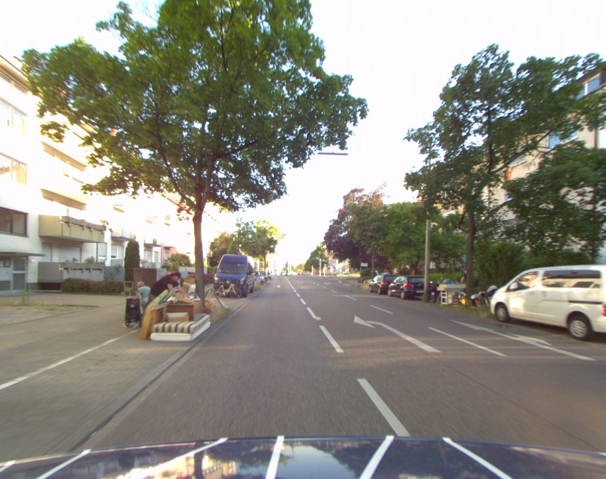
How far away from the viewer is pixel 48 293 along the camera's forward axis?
1694 centimetres

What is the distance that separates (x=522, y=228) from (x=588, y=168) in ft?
13.8

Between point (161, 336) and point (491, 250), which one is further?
point (491, 250)

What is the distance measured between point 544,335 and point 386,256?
91.9 feet

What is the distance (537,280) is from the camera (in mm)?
9640

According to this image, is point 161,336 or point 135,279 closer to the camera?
point 161,336

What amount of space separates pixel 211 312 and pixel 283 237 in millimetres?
44810

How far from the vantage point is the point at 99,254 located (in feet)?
80.0

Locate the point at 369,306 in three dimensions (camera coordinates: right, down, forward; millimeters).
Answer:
(3192, 3277, 15774)

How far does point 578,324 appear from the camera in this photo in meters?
8.08

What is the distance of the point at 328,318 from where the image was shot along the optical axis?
1106 cm

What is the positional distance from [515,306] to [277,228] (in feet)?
152

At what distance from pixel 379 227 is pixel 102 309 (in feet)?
71.2

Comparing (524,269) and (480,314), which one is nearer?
(480,314)

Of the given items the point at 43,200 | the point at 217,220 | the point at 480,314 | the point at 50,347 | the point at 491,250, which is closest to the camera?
the point at 50,347

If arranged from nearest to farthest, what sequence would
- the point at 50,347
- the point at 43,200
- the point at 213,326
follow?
the point at 50,347, the point at 213,326, the point at 43,200

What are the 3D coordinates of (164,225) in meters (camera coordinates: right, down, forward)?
(-17.01, -1.67, 38.61)

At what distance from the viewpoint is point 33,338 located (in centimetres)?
677

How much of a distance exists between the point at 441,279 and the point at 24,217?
86.7 ft

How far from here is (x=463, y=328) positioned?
395 inches

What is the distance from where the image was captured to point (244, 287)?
18.3m

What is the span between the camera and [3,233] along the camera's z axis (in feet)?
51.6

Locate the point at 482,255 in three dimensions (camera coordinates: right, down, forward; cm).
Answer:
(856, 86, 1619)
